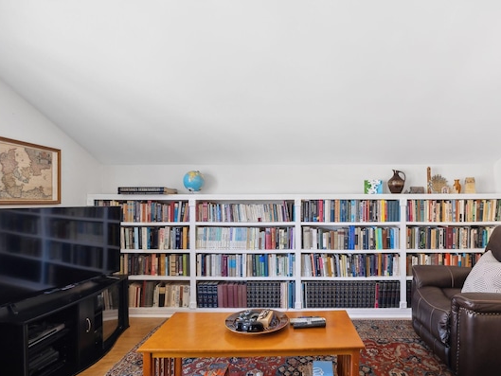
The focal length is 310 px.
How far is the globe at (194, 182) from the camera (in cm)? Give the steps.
Edges: (182, 181), (204, 181)
Actual size parallel to the image plane ≈ 23.1 cm
Size in the image = 204 - 182 = 22 px
Distance from the camera = focal length · actual size / size in the image = 310 · 23.1 / 22 = 325.5 cm
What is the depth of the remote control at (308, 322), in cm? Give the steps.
Edges: (289, 323), (326, 321)
Actual size parallel to the image plane ≈ 21.5 cm
Size in the image = √((326 - 289)² + (323 - 321)²) = 37 px
Distance from the camera = focal length · actual size / size in the image = 310 · 21.5 / 37 = 180.1 cm
